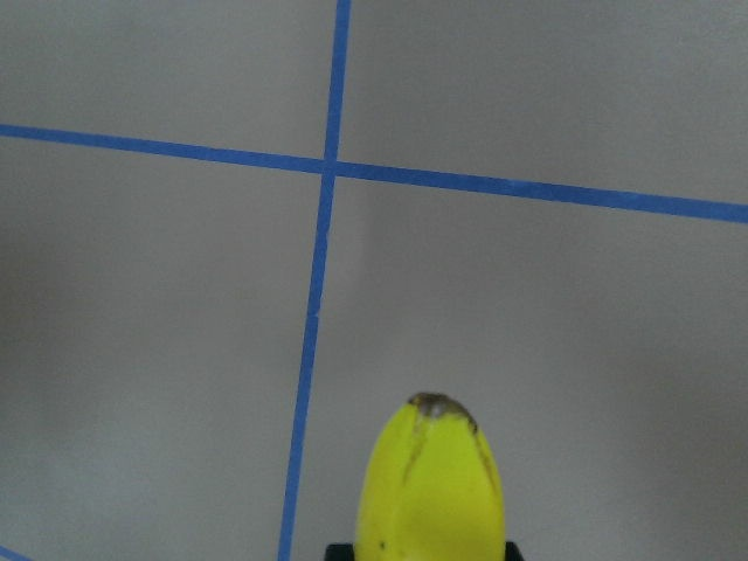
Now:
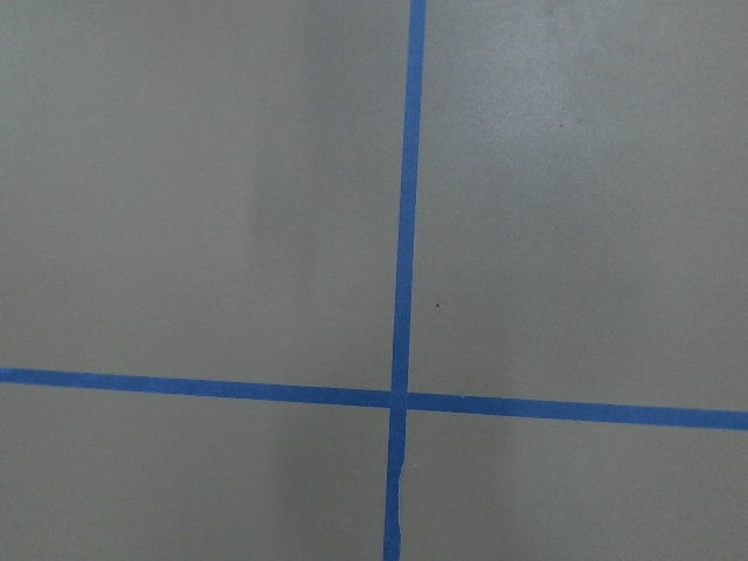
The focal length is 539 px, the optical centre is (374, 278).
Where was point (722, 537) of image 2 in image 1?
out of view
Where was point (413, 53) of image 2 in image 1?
out of view
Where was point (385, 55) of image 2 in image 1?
out of view
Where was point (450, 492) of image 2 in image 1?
out of view
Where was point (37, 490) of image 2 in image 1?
[549, 311]
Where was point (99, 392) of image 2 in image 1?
[637, 214]
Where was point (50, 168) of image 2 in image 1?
out of view
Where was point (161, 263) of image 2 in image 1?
[741, 65]
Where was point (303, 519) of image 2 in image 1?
out of view
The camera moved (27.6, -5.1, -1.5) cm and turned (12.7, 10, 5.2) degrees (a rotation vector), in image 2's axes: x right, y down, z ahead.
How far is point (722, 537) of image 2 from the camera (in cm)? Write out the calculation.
Match in image 1: out of view, so can't triangulate
Depth by eye ≈ 28.9 cm
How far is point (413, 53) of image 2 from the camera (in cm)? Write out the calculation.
Match in image 1: out of view, so can't triangulate
Depth by eye ≈ 34.3 cm
